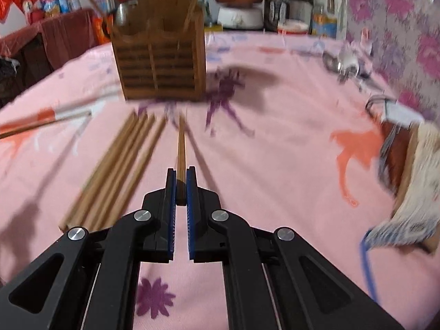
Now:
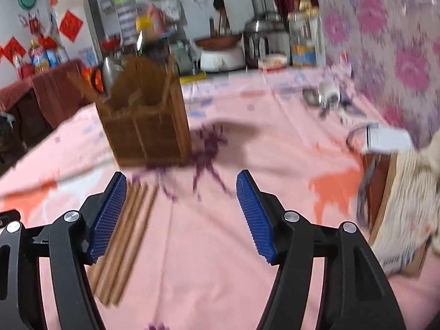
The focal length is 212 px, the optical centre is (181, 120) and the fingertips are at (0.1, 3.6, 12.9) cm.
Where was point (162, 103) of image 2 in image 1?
[184, 28]
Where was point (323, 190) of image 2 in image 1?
[345, 145]
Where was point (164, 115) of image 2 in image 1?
[183, 42]
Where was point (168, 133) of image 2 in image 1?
[184, 63]
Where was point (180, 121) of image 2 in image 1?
[199, 53]
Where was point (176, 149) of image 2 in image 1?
[191, 81]
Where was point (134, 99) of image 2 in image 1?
[152, 24]
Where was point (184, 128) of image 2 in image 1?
[201, 62]
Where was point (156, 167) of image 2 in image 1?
[166, 100]
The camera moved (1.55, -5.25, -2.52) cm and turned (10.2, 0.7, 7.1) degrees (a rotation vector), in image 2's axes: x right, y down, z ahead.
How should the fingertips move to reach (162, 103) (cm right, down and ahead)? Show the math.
In image 1: (184, 28)
Lens distortion: too large to triangulate
Estimated depth: about 32.7 cm
Right of the camera = (x - centre x) * depth / focal length = (162 - 181) * 32.7 / 212 = -2.9 cm
Down from the camera = (y - centre y) * depth / focal length = (103 - 120) * 32.7 / 212 = -2.6 cm
From the fingertips = (right, down, depth) - fingertips = (-2.9, -2.6, 32.7) - (0.1, 3.6, 12.9) = (-3.0, -6.2, 19.8) cm
Would the fingertips close on that exact spot? no
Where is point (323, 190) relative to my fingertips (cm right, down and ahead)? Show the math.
In image 1: (345, 145)
Lens distortion: too large to triangulate
Estimated depth: about 22.6 cm
Right of the camera: about 19.0 cm
Down from the camera: about 9.4 cm
From the fingertips = (right, down, depth) - fingertips = (19.0, 9.4, 22.6) - (0.1, 3.6, 12.9) = (18.9, 5.8, 9.7) cm
Would the fingertips close on that exact spot? no
